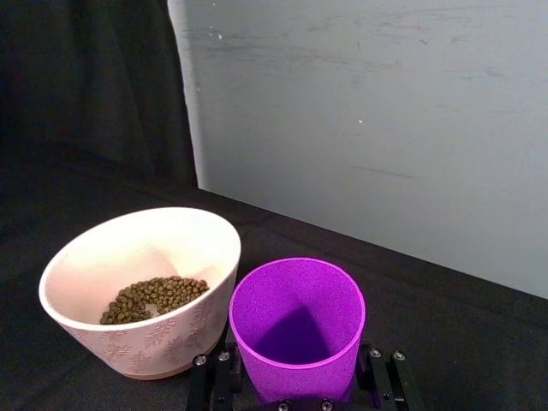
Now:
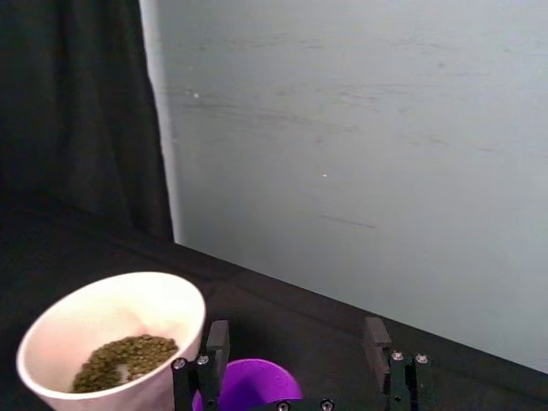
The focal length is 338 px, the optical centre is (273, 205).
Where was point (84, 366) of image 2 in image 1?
[111, 304]
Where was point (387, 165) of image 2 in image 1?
[433, 107]
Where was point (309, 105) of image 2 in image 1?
[345, 40]
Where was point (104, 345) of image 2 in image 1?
[132, 285]
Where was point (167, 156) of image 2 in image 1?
[190, 106]
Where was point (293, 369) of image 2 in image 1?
hidden
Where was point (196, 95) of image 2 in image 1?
[220, 36]
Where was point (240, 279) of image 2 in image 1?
[273, 224]
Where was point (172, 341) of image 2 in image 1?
[204, 282]
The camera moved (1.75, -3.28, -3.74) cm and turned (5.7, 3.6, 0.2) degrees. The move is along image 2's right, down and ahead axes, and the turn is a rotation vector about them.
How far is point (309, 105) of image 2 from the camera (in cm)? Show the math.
In image 1: (345, 40)
Lens distortion: small
With the camera's turn undone = (345, 40) rotated by (-5.7, -3.6, -0.2) degrees = (320, 81)
Shift in y = 81 - 105 = -24 px
Pixels from centre = 81 - 205 = -124 px
Depth = (focal length * move down - pixels from centre * move ahead) / shift = (338 * (-3.28) - (-124) * (-3.74)) / (-24) = (-1108.64 - 463.76) / (-24) = -1572.4 / (-24) = 65.5 cm
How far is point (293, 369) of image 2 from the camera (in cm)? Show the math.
In image 1: hidden, so can't triangulate
Depth ≈ 31.5 cm
